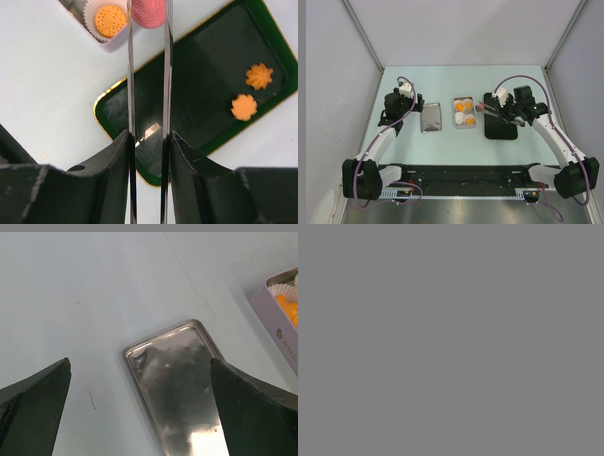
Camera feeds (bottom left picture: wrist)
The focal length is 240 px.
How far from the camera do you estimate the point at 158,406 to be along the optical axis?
1.010 feet

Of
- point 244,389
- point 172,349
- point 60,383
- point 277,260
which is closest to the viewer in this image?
point 244,389

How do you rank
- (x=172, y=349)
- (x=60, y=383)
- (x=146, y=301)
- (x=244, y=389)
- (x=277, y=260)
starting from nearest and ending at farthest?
(x=244, y=389) → (x=60, y=383) → (x=172, y=349) → (x=146, y=301) → (x=277, y=260)

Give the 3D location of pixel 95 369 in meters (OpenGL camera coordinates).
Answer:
(-0.073, -0.034, -0.324)

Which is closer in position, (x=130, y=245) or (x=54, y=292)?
(x=54, y=292)

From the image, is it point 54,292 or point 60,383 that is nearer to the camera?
point 60,383

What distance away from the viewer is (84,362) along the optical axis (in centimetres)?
32.7

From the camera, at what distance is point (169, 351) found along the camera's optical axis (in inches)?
13.05

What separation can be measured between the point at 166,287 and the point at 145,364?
0.125 meters

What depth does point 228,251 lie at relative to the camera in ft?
1.276

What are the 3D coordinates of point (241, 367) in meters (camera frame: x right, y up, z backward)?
(0.124, -0.032, -0.326)

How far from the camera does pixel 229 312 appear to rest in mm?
353

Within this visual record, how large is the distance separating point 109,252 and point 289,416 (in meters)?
0.374

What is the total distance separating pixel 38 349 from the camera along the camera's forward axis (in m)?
0.332

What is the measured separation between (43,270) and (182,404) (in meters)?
0.295

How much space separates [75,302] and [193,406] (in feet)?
0.738

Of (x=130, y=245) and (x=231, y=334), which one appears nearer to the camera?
(x=231, y=334)

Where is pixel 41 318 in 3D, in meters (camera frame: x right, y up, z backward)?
(-0.159, 0.038, -0.348)

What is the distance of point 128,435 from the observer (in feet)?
0.975

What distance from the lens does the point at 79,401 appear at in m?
0.311

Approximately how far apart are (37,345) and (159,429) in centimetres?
20.2

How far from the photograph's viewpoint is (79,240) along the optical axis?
39.5 cm

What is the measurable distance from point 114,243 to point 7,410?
1.203ft
